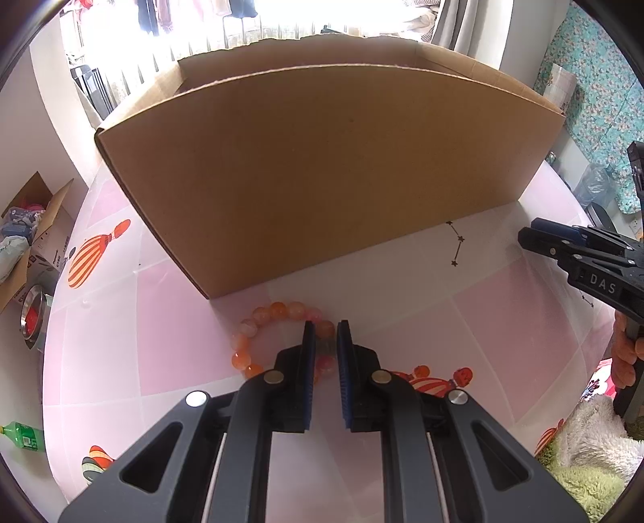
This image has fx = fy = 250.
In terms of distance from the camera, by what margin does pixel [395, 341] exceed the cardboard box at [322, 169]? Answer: 3.6 cm
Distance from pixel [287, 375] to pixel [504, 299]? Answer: 14.9 cm
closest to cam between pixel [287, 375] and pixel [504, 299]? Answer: pixel [287, 375]
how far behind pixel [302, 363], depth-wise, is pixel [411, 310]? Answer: 4.6 cm
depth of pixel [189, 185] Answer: 7.1 cm
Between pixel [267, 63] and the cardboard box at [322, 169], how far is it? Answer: 21.0 cm
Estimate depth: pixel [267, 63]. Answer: 18.6 cm
